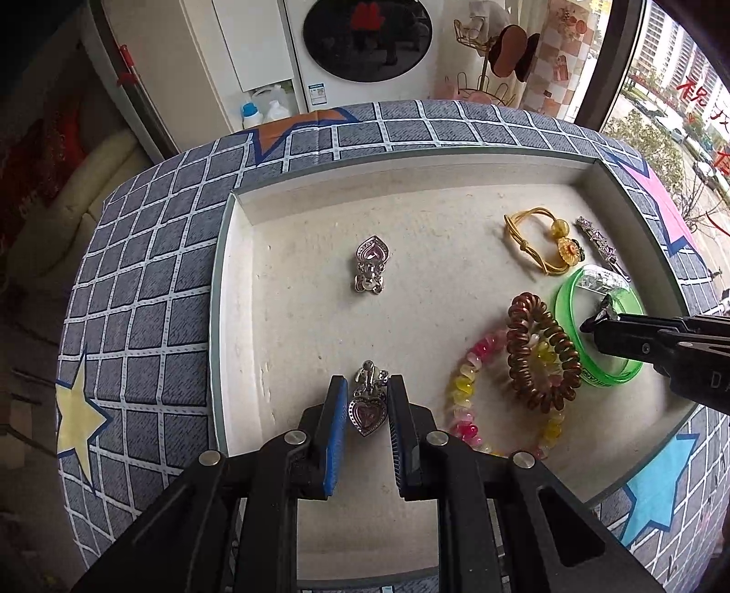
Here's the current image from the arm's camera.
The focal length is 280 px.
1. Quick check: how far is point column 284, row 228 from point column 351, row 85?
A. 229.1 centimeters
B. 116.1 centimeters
B
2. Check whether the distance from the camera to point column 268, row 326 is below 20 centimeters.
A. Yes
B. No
A
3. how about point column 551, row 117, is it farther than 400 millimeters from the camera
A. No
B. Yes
A
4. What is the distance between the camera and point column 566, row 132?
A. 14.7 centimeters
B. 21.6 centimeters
B
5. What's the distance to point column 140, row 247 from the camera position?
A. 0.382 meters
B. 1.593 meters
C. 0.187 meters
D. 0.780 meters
C
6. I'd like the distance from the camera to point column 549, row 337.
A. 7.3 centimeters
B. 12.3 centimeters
B
